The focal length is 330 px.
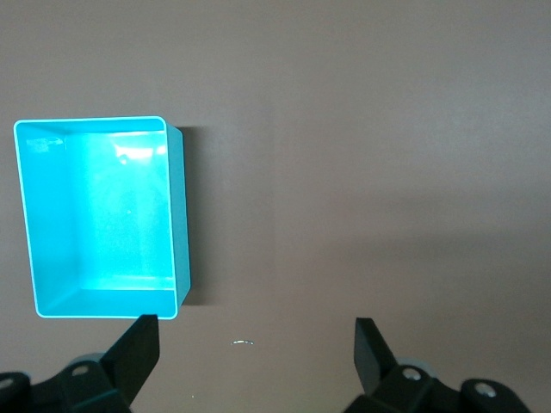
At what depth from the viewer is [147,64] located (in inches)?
23.00

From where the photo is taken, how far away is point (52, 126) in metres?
0.54

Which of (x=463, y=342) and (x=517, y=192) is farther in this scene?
(x=463, y=342)

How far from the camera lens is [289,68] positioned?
574 mm

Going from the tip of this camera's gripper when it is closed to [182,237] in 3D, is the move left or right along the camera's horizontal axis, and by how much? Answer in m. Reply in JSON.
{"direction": "left", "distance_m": 0.157}

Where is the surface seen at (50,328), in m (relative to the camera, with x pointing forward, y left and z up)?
(0.663, 0.457, -0.237)

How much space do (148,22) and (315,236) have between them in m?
0.48

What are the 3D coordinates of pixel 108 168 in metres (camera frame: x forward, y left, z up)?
(0.613, 0.313, 0.078)

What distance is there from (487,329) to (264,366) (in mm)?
430

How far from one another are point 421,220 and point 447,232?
2.06 inches

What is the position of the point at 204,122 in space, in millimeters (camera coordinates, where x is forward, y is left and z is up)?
(594, 131, 156)

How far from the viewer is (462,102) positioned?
1.868 feet

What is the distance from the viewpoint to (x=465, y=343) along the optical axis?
0.63 meters

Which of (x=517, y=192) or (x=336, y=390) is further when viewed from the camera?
(x=336, y=390)

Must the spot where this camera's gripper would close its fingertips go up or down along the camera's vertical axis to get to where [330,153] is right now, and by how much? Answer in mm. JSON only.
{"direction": "up", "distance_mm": 163}

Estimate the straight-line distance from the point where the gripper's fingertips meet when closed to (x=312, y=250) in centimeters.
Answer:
45.9

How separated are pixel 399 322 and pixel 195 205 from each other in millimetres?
440

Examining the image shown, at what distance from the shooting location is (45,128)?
0.56 metres

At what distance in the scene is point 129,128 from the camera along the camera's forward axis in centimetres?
57.3

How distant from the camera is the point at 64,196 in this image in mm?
610

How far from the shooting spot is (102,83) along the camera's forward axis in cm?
59.2

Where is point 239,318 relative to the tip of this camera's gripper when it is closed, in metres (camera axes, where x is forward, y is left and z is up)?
(0.478, 0.064, -0.147)

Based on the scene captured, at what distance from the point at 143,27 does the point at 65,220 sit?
37.6 cm

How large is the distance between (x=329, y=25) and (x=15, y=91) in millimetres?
574
